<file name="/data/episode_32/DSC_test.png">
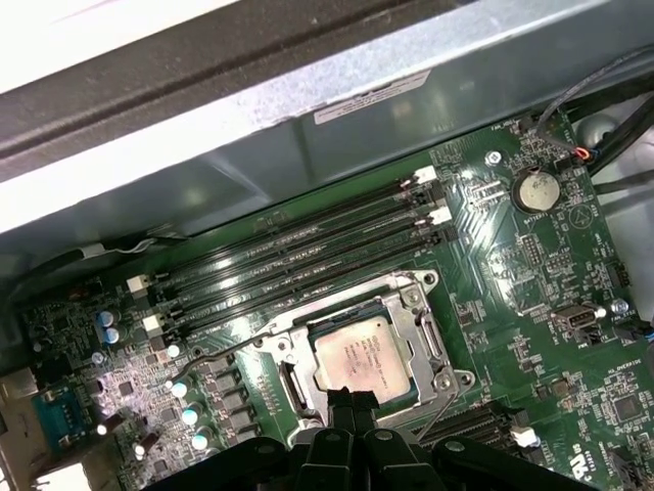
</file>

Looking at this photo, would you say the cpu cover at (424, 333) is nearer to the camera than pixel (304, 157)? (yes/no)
no
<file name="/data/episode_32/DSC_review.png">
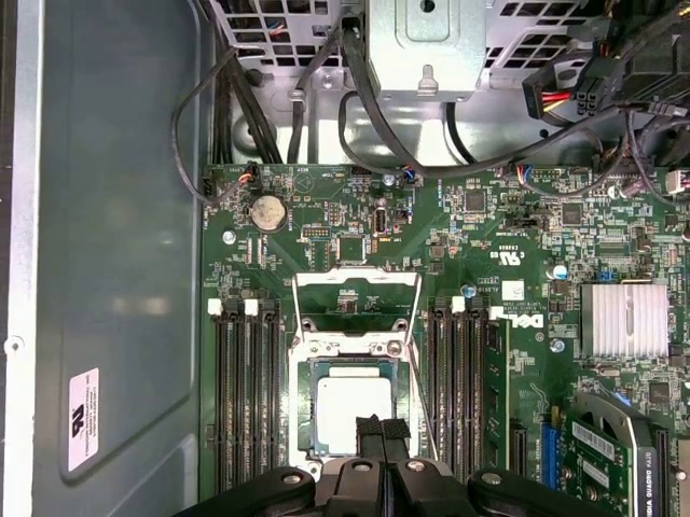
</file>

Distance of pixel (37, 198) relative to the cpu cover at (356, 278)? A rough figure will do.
approx. 17 cm
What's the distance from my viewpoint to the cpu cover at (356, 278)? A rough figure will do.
approx. 25 cm
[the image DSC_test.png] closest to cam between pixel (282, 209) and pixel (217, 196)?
pixel (217, 196)
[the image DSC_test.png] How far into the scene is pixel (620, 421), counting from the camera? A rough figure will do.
approx. 21 cm
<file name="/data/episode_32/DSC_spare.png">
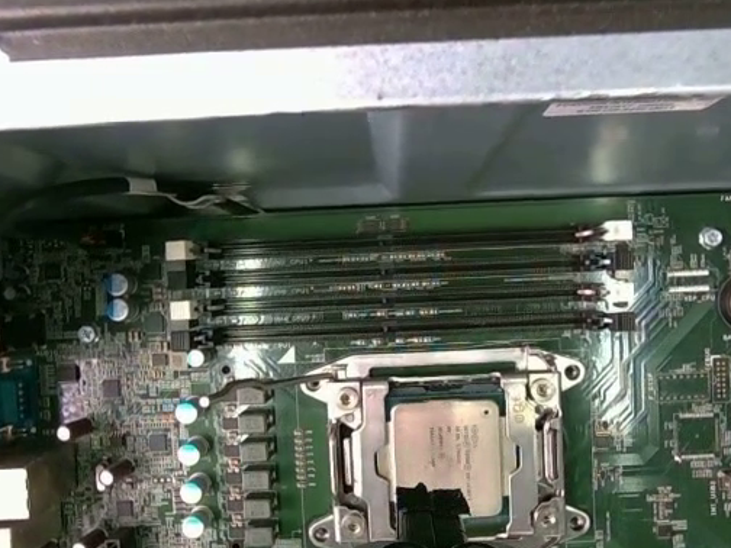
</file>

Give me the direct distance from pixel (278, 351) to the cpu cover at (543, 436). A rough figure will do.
approx. 10 cm
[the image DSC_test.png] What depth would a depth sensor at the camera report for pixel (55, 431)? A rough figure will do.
approx. 20 cm
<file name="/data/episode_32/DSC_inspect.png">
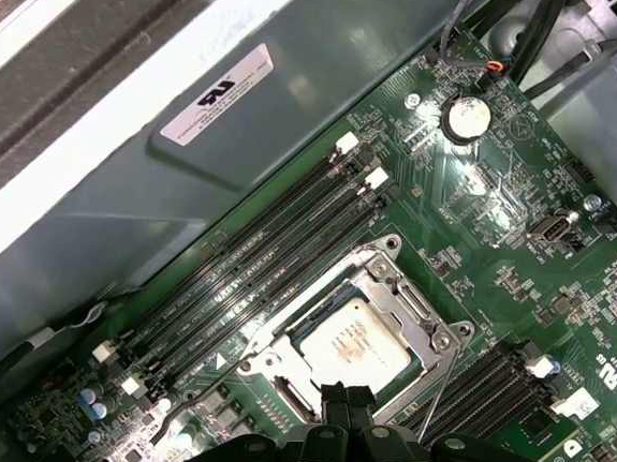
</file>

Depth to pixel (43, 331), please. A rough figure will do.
approx. 17 cm
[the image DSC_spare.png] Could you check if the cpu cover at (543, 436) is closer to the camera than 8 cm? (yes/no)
no
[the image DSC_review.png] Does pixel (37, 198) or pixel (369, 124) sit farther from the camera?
pixel (369, 124)
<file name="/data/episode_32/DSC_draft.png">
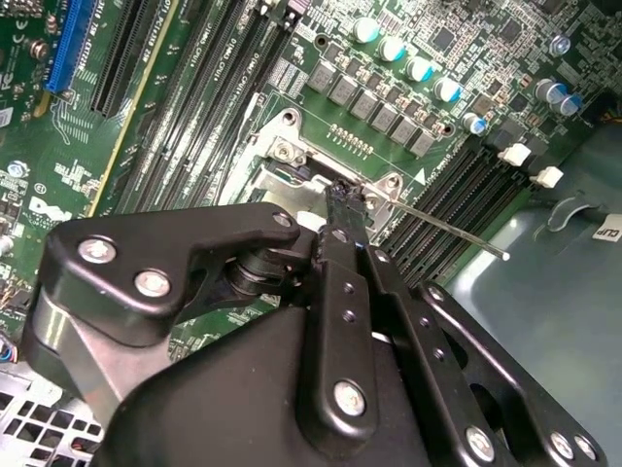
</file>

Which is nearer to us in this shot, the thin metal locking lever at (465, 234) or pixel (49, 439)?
the thin metal locking lever at (465, 234)
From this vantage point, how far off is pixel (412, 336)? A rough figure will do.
approx. 9 cm
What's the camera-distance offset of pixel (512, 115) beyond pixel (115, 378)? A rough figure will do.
approx. 10 cm
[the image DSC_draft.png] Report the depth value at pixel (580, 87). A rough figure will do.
approx. 16 cm
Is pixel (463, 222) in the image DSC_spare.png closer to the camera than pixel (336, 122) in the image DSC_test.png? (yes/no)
no
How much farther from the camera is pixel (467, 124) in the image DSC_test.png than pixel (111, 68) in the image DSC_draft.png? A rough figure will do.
5 cm
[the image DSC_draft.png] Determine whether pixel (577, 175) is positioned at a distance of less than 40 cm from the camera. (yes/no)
yes
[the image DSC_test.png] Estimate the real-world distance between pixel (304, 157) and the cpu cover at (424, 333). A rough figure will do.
approx. 11 cm
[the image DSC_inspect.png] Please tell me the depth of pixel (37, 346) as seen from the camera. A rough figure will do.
approx. 17 cm
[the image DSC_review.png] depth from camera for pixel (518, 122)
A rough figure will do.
approx. 27 cm
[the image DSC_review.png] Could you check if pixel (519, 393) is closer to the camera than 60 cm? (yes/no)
yes
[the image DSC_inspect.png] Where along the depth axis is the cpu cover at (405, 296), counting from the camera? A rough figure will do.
approx. 20 cm
